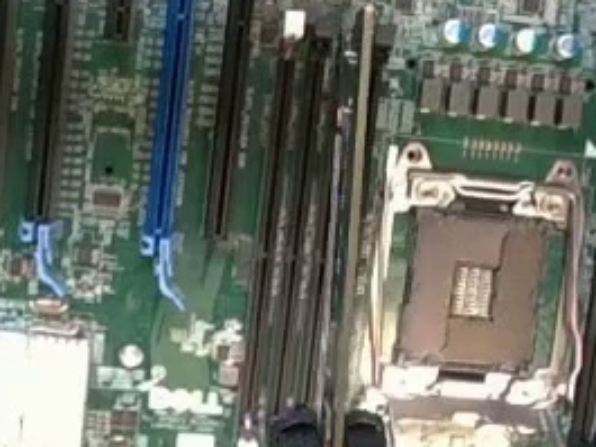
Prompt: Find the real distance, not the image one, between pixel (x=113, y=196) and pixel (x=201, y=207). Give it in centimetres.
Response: Around 3.1 cm

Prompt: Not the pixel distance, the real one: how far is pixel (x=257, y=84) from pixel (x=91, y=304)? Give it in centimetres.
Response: Around 9.8 cm

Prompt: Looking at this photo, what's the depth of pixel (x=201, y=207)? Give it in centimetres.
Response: Around 31.2 cm

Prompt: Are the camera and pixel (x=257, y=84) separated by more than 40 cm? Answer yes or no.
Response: No

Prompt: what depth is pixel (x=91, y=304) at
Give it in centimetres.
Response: Around 31.3 cm

